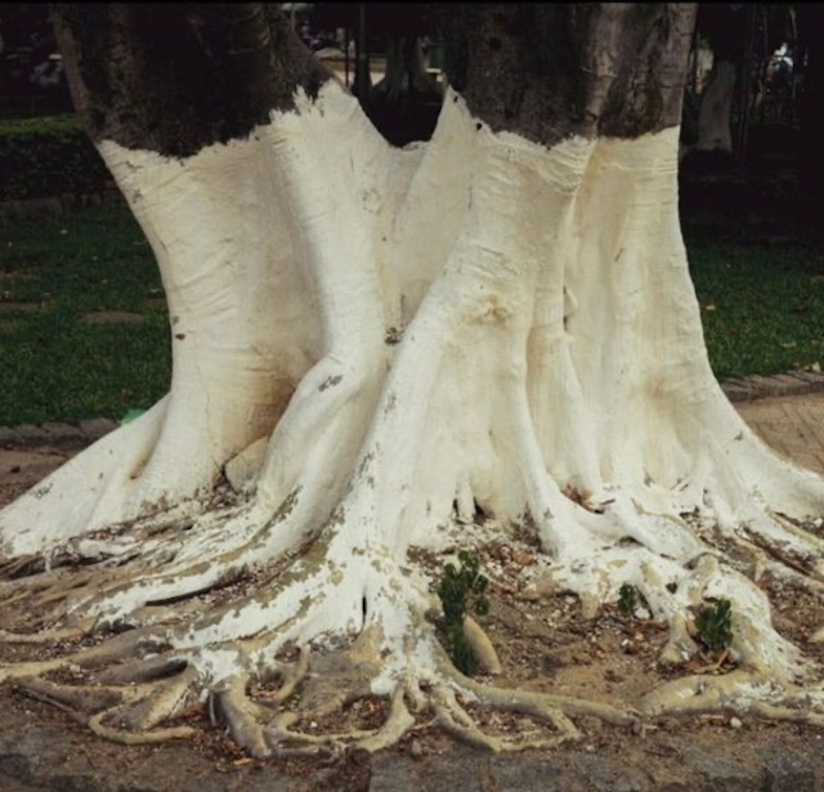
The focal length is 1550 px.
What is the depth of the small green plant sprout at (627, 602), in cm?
470.7
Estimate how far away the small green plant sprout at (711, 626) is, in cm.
449.2
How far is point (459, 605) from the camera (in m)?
4.406
